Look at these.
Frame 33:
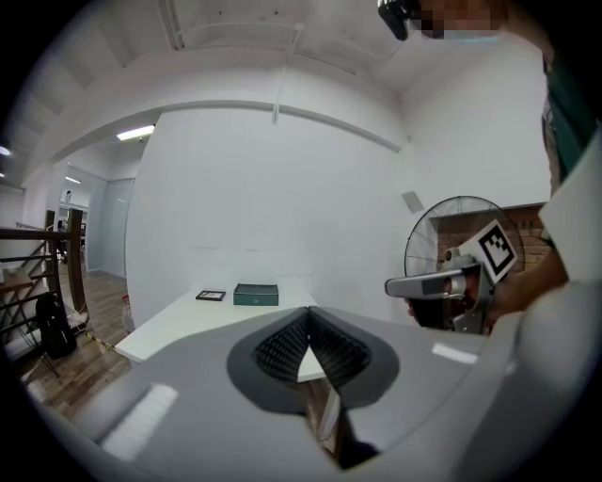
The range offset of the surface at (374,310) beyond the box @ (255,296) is 13 inches.
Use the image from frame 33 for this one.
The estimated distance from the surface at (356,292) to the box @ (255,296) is 28 inches.
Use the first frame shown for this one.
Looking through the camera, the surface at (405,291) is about 7 inches away.
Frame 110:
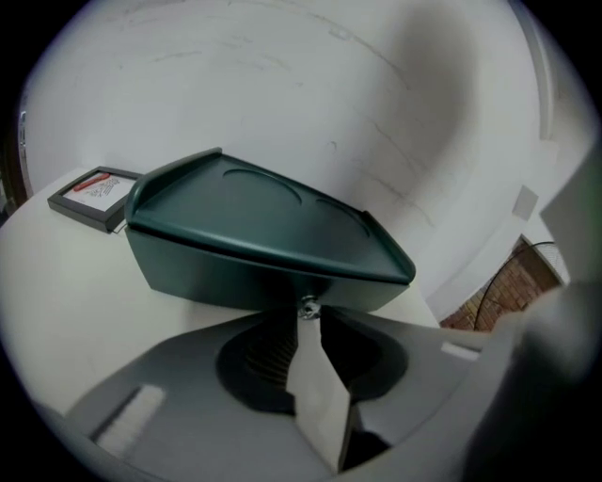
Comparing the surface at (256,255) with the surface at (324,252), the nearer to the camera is the surface at (256,255).
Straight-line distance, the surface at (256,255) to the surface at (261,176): 4 inches.
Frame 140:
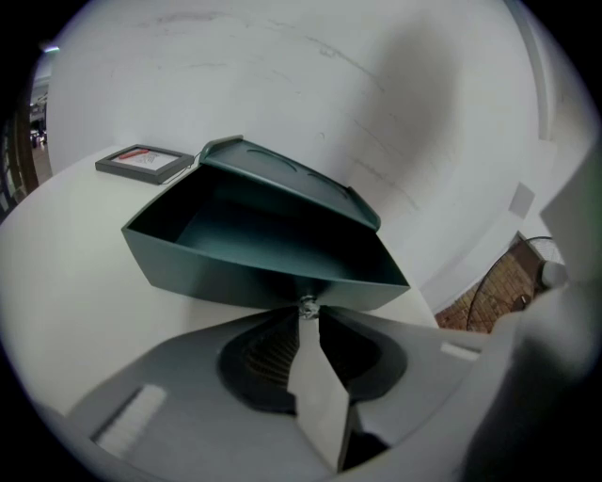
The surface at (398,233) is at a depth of 16 inches.
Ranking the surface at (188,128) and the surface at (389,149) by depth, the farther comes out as the surface at (389,149).
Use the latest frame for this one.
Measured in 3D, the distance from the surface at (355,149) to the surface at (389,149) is 3 inches.
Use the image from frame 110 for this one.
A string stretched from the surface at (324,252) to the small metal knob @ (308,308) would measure 2 inches.
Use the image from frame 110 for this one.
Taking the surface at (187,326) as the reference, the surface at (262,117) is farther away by 2 inches.
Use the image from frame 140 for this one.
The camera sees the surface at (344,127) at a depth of 8 inches.
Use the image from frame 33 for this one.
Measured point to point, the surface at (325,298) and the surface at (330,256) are 12 inches apart.
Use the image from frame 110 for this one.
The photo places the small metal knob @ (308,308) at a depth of 4 inches.
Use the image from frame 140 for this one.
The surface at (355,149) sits 9 inches from the camera.
